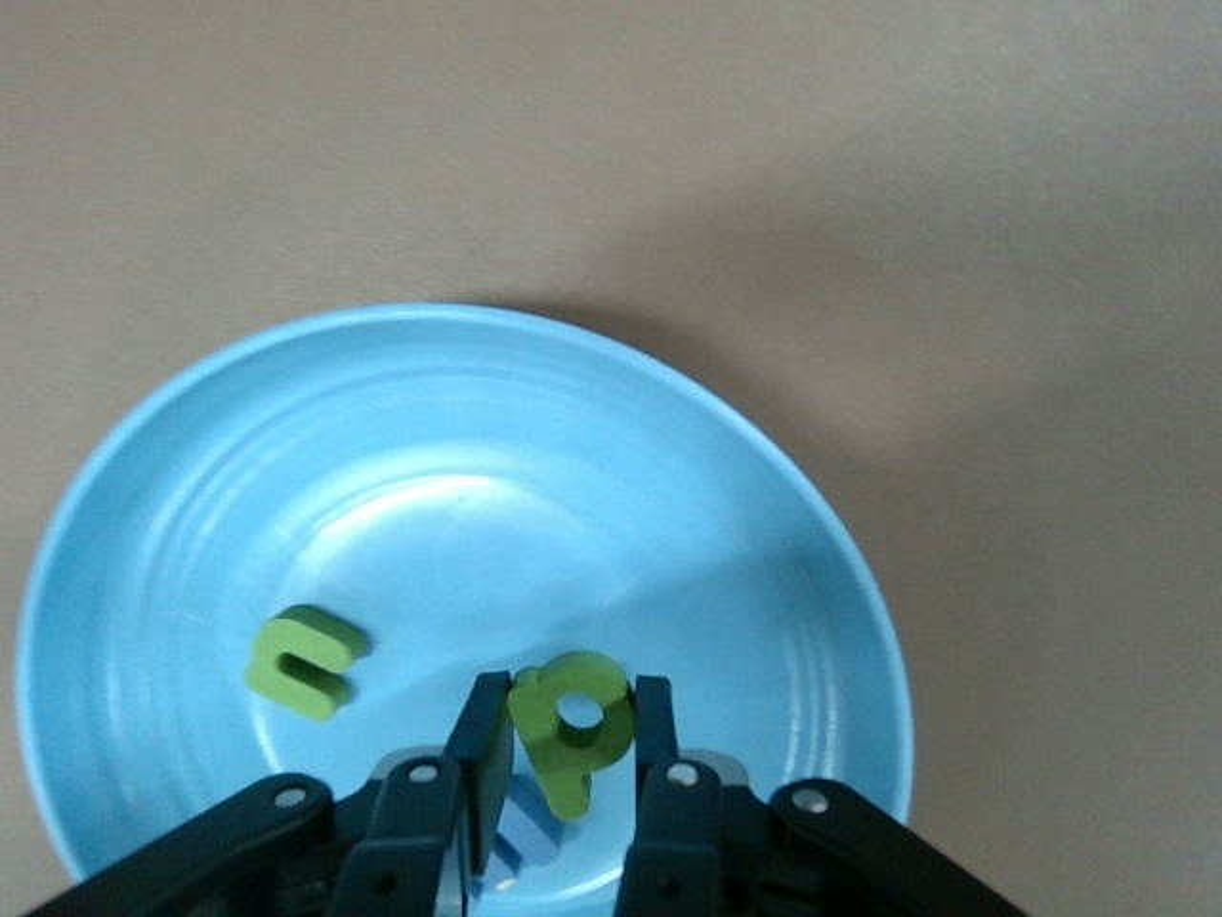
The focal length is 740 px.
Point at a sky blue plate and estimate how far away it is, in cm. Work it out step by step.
Pixel: (493, 486)
Edge pixels: (24, 606), (855, 546)
Size in the image = √((855 - 24)² + (606 - 546)²) = 833 px
True size ≈ 17.8 cm
Depth = focal length · true size / size in the image = 740 · 17.8 / 833 = 15.8 cm
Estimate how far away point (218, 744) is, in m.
0.190
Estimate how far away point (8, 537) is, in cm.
18.9
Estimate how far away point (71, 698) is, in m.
0.173
